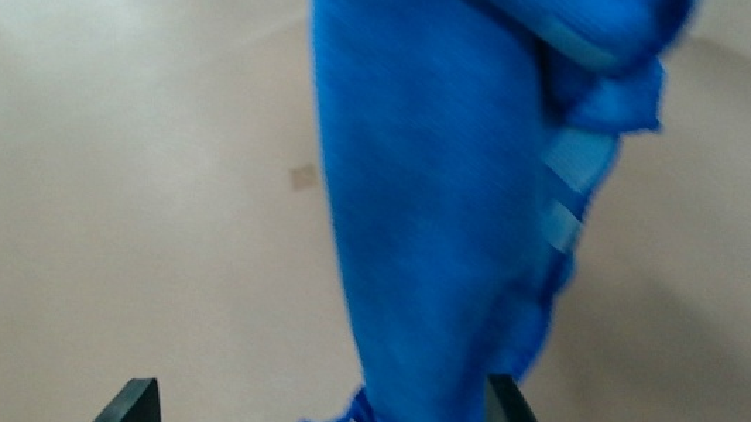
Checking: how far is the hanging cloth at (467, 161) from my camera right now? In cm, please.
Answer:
Around 15.8 cm
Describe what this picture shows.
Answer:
A slightly blurry blue cloth hangs down in front of a plain beige surface, with the dark tips of a gripper at the bottom edge.
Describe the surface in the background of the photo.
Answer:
It is a plain, smooth beige surface.
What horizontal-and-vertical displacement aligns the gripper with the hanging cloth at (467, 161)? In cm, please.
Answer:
Right: 4.2 cm; up: 6.8 cm
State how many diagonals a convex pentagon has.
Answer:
A convex pentagon has five diagonals.
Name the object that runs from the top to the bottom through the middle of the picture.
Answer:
It is a blue cloth.
